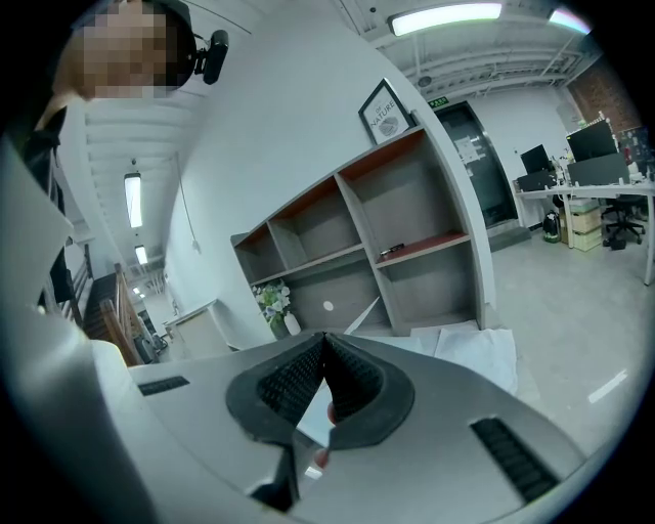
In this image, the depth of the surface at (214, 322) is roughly 40.2 inches.
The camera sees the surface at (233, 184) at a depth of 31.5 inches.
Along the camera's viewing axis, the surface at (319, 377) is 3.7 inches out.
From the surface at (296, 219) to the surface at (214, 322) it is 43.1 inches.
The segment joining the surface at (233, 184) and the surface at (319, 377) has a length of 41.3 inches.
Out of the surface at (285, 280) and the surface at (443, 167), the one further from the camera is the surface at (285, 280).
